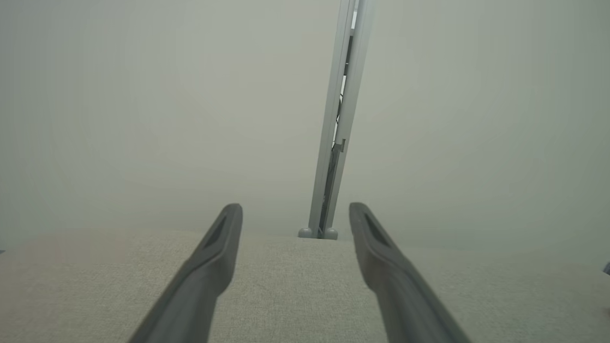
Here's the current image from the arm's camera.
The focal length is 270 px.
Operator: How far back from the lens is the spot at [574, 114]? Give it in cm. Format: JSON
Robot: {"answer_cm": 66.1}
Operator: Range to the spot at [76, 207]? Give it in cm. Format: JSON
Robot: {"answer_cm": 65.2}
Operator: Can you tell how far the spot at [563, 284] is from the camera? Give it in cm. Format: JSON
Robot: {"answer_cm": 41.3}
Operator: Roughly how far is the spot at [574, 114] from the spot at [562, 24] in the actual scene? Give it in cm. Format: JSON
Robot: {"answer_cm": 22.6}
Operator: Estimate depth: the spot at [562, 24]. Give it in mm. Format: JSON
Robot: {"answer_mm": 586}
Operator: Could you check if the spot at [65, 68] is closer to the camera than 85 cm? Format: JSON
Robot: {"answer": true}
